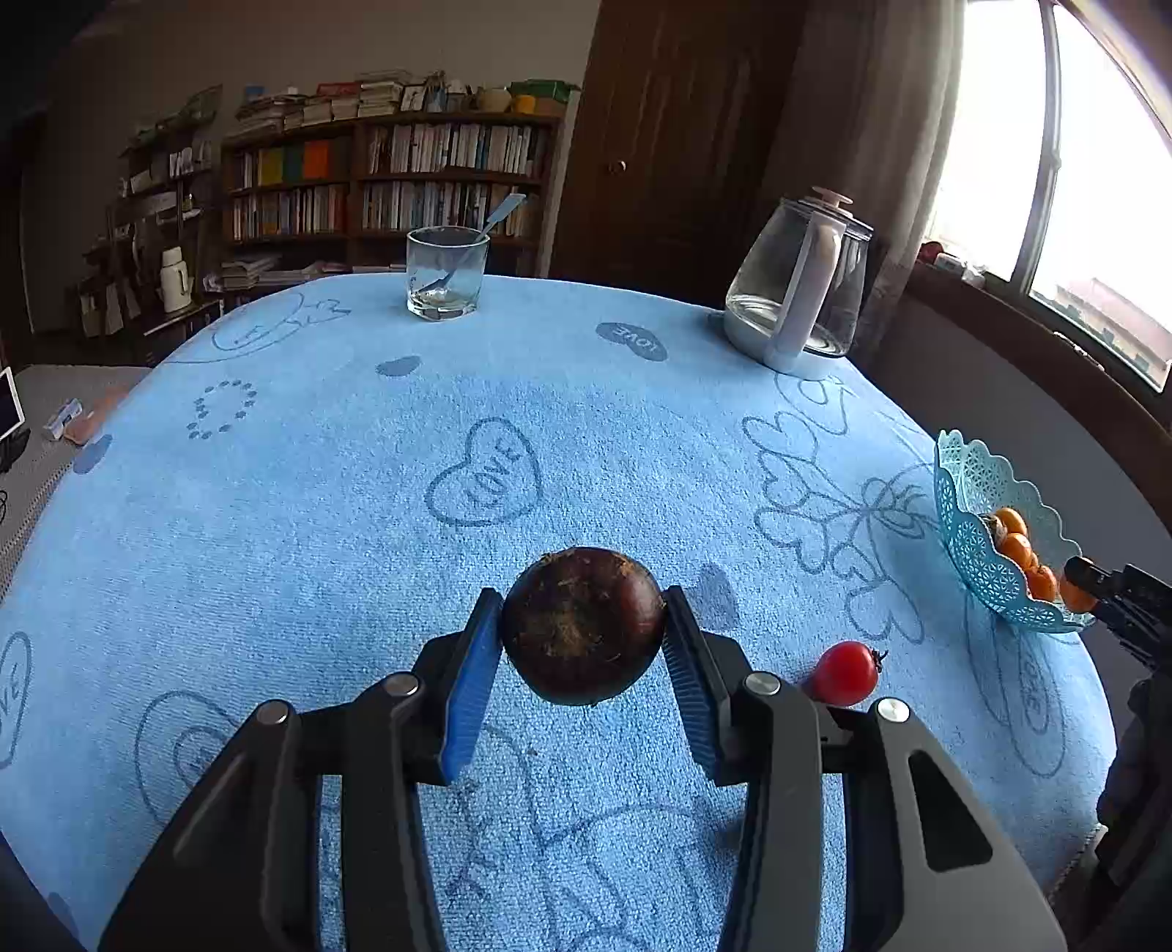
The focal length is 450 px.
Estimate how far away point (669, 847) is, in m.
0.110
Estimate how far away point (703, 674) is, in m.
0.083
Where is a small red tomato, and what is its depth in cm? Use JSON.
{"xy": [844, 672], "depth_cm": 15.1}
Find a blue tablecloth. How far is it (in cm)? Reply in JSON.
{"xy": [367, 528], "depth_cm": 18.7}
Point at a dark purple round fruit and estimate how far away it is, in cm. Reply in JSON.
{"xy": [583, 627], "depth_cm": 10.4}
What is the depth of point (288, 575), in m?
0.158
